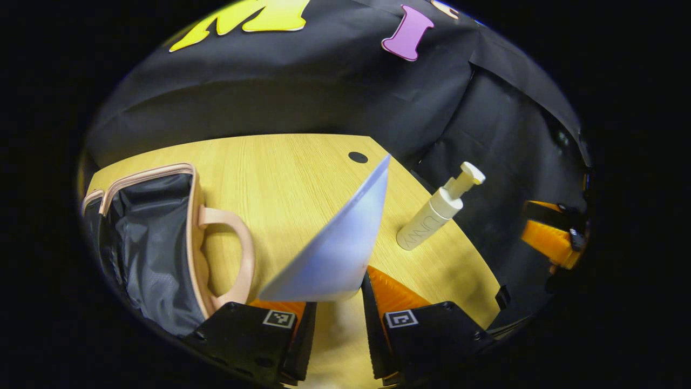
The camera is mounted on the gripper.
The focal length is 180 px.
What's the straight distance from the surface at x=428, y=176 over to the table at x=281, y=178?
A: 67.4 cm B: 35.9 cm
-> A: 67.4 cm
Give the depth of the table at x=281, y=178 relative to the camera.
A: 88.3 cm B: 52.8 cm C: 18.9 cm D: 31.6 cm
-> D: 31.6 cm
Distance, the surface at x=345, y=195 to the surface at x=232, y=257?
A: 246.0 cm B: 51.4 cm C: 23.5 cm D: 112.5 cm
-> C: 23.5 cm
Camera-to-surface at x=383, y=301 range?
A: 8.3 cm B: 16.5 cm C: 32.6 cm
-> A: 8.3 cm
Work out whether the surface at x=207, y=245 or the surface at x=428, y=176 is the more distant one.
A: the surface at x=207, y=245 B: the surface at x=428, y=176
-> B: the surface at x=428, y=176
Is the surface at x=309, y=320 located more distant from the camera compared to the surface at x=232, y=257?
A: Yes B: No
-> B: No
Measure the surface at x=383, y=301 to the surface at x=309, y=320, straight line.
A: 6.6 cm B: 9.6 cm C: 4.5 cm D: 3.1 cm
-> C: 4.5 cm
